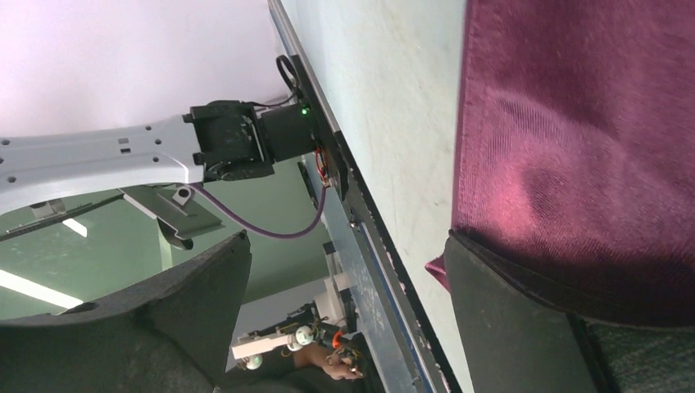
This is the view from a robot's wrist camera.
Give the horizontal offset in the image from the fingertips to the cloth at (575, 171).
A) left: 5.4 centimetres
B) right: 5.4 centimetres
B
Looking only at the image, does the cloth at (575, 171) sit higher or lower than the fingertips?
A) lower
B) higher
B
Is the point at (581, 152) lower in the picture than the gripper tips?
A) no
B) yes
A
